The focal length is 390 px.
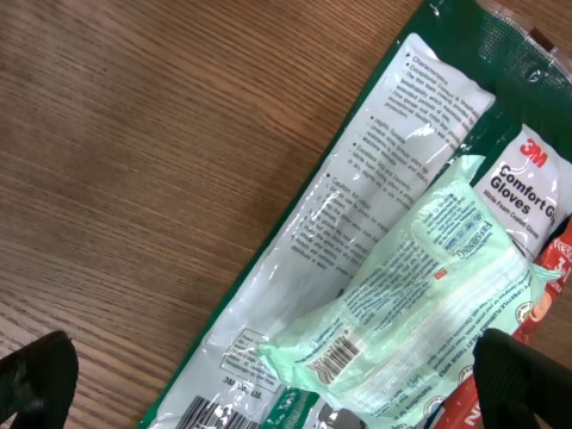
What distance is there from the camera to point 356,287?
159 mm

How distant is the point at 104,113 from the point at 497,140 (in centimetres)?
18.7

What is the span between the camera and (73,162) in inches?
6.92

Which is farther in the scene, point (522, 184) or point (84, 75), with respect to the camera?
point (522, 184)

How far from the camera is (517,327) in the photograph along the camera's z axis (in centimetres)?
16.8

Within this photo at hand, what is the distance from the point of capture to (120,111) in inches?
6.97

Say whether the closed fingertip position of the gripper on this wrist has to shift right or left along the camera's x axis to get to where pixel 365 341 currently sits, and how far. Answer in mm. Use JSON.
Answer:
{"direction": "right", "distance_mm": 36}

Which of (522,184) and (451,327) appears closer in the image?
(451,327)

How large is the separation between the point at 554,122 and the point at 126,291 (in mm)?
230

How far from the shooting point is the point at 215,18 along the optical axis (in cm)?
18.0

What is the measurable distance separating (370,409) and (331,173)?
103 mm

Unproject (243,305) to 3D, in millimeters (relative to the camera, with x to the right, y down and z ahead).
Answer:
(-19, 41, 176)

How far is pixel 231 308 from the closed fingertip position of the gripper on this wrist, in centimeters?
8.3

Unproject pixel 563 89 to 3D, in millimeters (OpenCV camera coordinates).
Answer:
(143, -64, 201)

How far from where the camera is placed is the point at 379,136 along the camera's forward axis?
0.180 m

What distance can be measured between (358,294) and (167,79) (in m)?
0.129

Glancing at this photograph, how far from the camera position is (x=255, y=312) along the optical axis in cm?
17.7

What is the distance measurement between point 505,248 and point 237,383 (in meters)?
0.132

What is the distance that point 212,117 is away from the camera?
0.183m

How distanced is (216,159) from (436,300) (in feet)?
0.385

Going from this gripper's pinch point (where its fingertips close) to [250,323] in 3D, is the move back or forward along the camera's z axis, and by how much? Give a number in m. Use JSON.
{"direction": "forward", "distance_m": 0.082}

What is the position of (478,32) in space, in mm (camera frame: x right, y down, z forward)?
(94, -89, 191)

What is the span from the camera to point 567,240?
0.204 meters

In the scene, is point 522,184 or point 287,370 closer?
point 287,370

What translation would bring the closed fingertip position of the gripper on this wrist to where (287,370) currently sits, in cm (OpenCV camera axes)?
(0.4, 3.2, 7.0)
